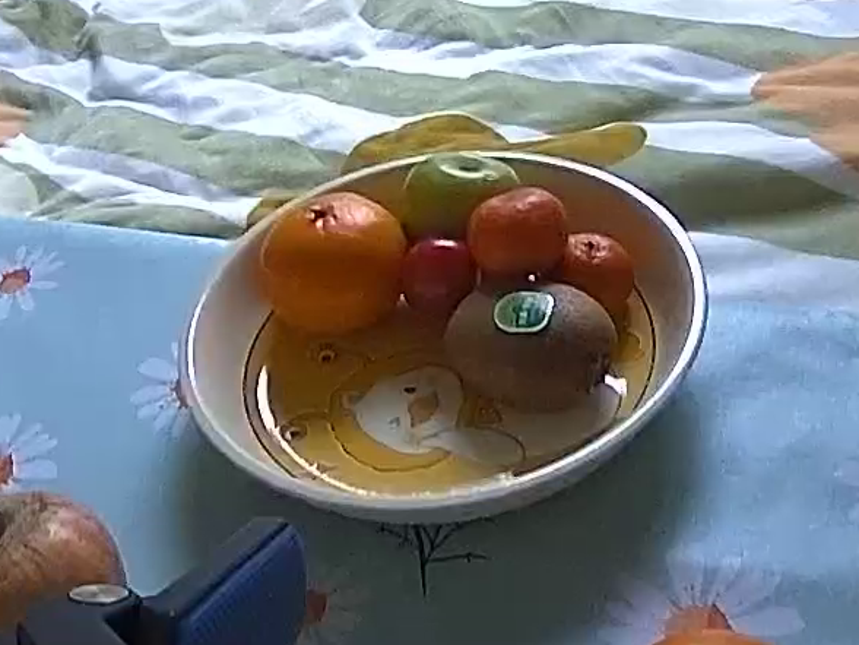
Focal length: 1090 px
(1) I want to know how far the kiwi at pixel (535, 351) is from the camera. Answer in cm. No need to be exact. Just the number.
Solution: 38
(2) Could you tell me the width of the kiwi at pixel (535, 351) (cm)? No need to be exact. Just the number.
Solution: 4
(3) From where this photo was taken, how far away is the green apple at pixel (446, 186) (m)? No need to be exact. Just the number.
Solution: 0.44
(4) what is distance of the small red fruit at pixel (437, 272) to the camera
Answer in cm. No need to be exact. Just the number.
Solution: 42
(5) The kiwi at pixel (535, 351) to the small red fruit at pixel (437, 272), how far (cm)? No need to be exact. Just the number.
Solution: 6
